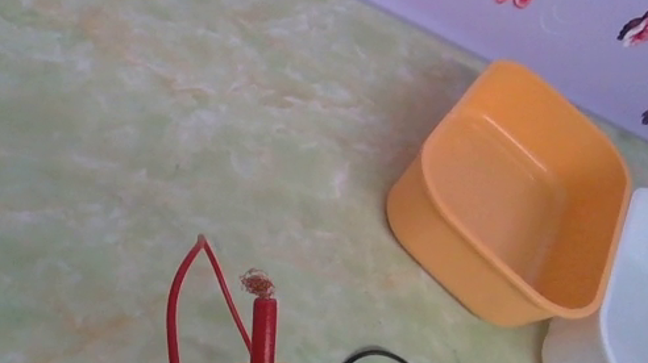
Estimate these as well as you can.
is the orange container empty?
yes, looks empty

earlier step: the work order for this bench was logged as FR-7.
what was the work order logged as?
FR-7

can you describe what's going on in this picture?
an empty orange tub sits on a pale green marbled surface, with part of a white container beside it at the right edge. at the bottom there's a red rod-like thing with a tuft of coppery strands at its tip, next to a bent red wire. a purple area with red and dark marks shows in the top right corner.

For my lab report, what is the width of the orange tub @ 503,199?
16.4 centimetres

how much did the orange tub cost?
can't tell the price from a photo.

